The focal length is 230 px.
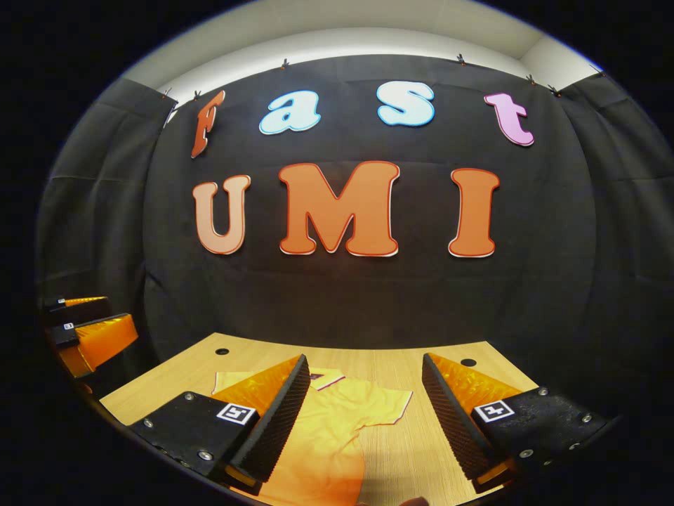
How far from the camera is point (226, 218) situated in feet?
2.325

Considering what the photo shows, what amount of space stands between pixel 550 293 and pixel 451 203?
0.570 meters

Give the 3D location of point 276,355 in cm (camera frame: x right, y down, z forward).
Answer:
(-20.7, 37.6, 64.6)

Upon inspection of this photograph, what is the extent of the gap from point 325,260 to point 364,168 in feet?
1.079

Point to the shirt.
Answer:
(331,439)

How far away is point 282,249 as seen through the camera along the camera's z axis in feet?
2.212

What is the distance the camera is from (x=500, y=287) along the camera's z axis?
585 millimetres

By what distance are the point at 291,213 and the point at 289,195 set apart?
65 mm

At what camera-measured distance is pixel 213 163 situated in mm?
695

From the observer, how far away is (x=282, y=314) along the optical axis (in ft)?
2.347

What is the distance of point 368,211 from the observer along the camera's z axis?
2.038 ft

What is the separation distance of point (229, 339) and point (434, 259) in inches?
31.55

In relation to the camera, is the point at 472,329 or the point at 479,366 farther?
the point at 472,329

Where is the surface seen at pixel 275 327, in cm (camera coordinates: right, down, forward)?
(-22.1, 29.1, 73.0)

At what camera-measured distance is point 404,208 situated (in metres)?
0.610

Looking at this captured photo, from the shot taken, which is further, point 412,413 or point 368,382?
point 368,382

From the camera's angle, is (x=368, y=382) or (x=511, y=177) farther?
(x=511, y=177)

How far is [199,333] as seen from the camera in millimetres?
760
